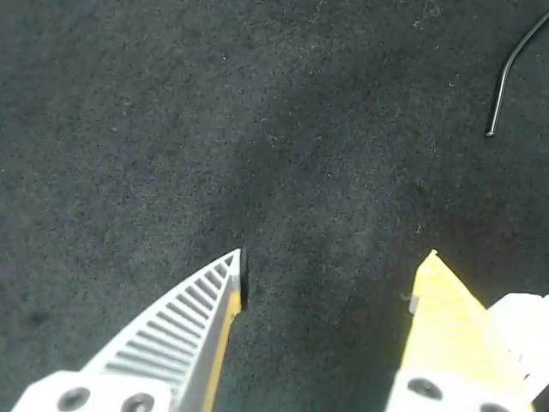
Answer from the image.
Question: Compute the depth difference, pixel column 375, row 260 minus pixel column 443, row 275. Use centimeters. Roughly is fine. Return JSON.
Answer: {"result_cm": 6}

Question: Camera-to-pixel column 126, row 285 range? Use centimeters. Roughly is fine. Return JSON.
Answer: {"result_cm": 17}

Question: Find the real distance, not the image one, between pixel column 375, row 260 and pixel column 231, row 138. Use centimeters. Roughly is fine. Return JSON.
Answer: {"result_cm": 9}

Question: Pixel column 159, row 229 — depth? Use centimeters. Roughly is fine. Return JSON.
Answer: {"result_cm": 17}

